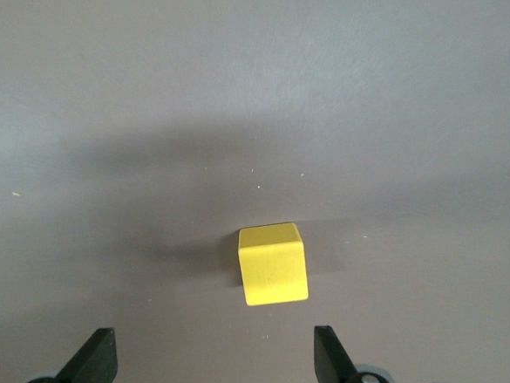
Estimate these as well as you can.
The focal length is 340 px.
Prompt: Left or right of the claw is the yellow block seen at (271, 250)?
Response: right

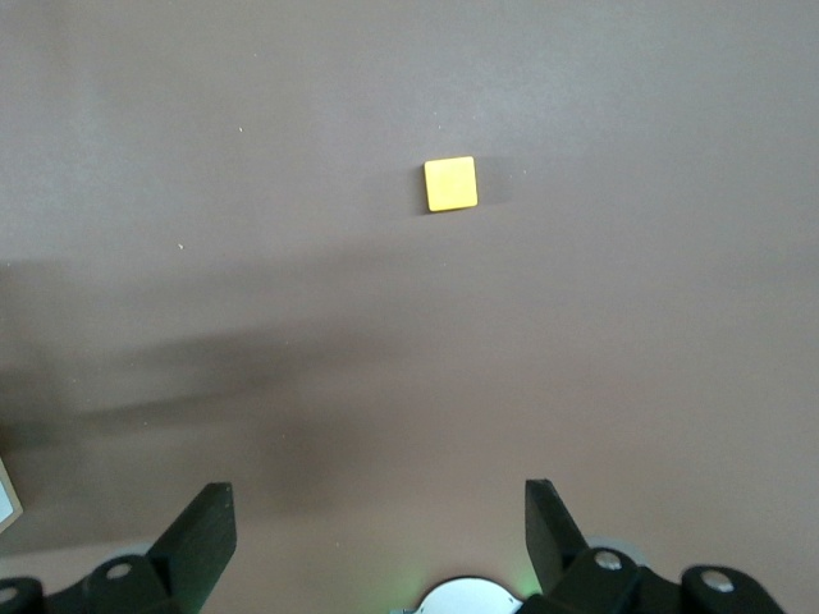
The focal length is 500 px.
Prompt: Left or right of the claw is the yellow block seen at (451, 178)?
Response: right

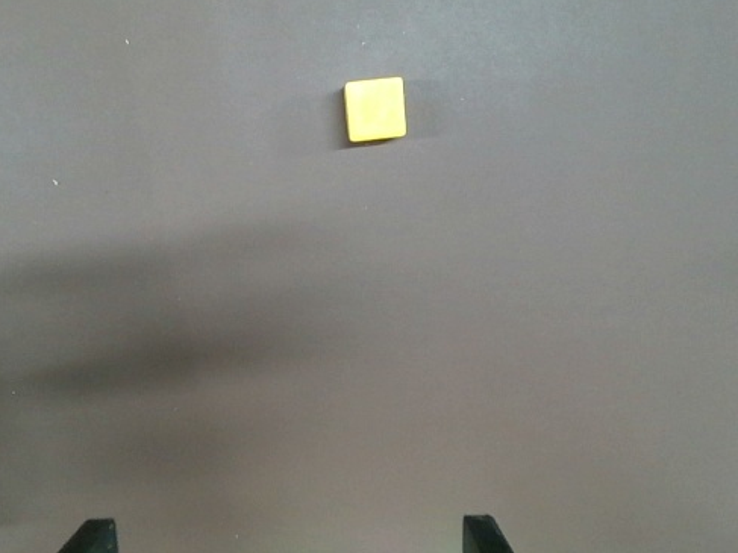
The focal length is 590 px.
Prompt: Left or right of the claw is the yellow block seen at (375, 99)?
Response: right

